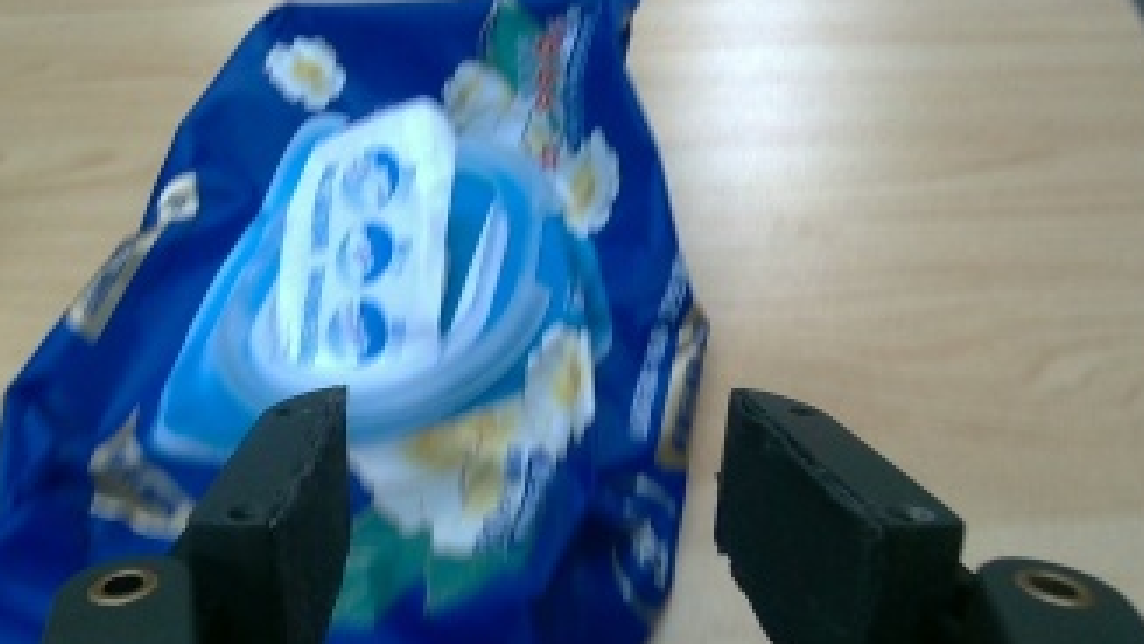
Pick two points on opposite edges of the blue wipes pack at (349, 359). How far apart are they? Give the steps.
Physical size: about 14.4 cm
Edges: (112, 257), (680, 503)
Size in pixels = sqrt((680 - 112)^2 + (503 - 257)^2) = 619 px
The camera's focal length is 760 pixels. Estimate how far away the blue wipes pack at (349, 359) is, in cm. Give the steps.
Distance = focal length * physical size / size in pixels = 760 * 14.4 / 619 = 17.7 cm
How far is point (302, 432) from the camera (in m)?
0.089
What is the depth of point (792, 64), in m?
0.246
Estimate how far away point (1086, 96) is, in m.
0.216
